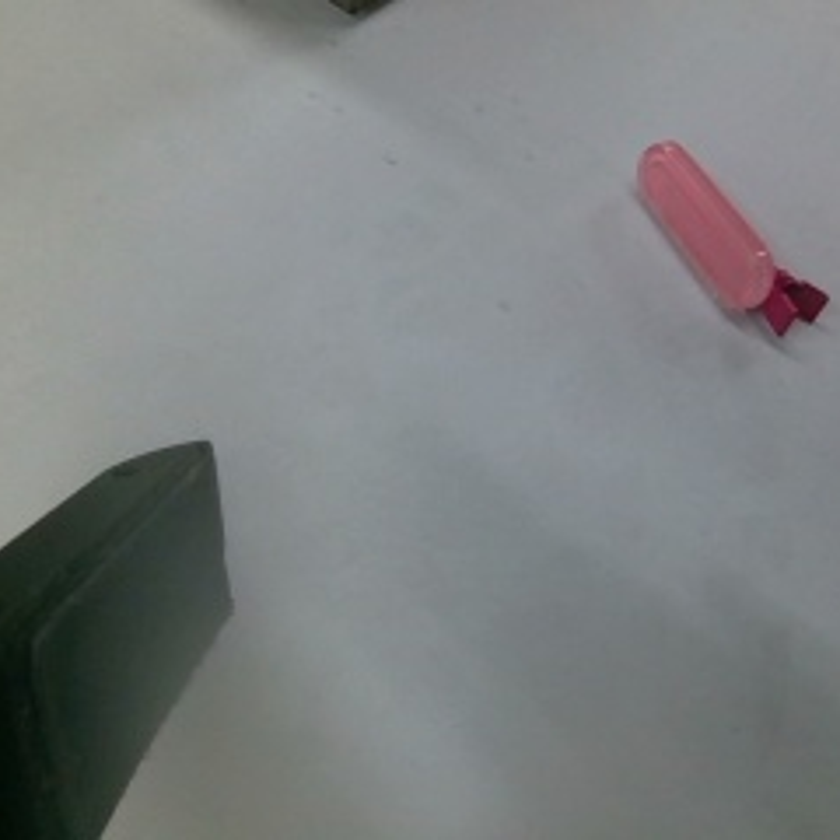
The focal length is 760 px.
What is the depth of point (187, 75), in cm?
21.4
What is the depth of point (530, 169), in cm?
18.4
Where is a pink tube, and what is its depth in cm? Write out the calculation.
Pixel: (712, 229)
Edges: (694, 269), (748, 218)
Apparent size = √((748 - 694)² + (269 - 218)²) = 74 px
True size ≈ 1.5 cm
Distance = focal length · true size / apparent size = 760 · 1.5 / 74 = 15.4 cm
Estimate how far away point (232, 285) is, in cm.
17.7
